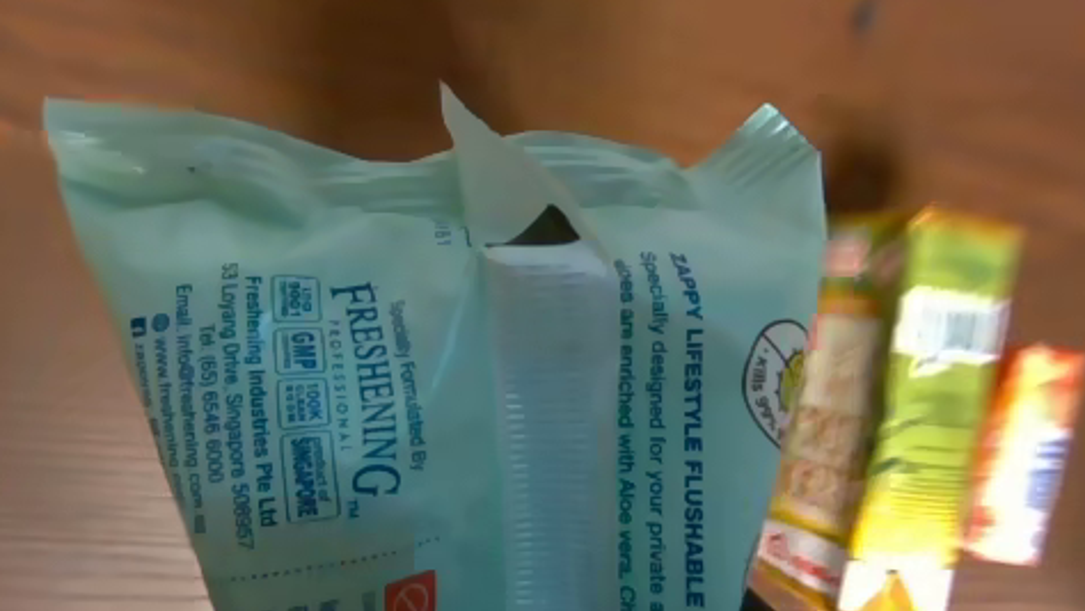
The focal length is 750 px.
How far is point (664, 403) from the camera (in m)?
0.07
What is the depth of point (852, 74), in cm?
27.7
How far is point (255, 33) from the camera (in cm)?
22.7
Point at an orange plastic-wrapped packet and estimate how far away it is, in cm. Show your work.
Location: (1033, 403)
Opposite edges: (994, 559), (1049, 348)
Span in pixels = sqrt((1049 - 994)**2 + (559 - 348)**2) = 218 px
Actual span ~ 7.3 cm
Depth = focal length * actual span / span in pixels = 750 * 7.3 / 218 = 25.1 cm
